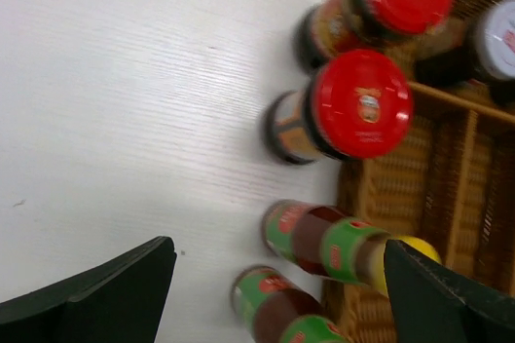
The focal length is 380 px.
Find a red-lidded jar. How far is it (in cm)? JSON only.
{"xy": [352, 112], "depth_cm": 22.9}
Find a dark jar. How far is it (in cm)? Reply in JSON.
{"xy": [502, 47], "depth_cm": 30.7}
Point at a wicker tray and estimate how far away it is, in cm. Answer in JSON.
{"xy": [452, 188], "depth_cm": 36.5}
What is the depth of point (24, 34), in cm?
28.4
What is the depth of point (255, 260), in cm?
35.3
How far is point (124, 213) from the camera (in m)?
0.314
